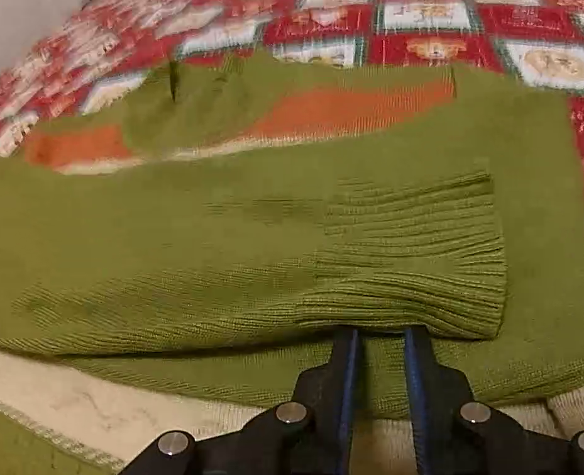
[request] How far is point <414, 334> from where the picture was taken? Tell me briefly.
[reply] Point <414, 334> appears at a camera distance of 0.103 meters.
[request] From where this photo was taken, how far away is point <407, 374>? Tell me briefly.
[reply] Point <407, 374> has a depth from the camera of 0.094 meters.
[request] Depth check: which is nearer the camera, point <103, 80> or point <469, 267>? Tell me briefly.
[reply] From the camera's viewpoint, the closer of point <103, 80> and point <469, 267> is point <469, 267>.
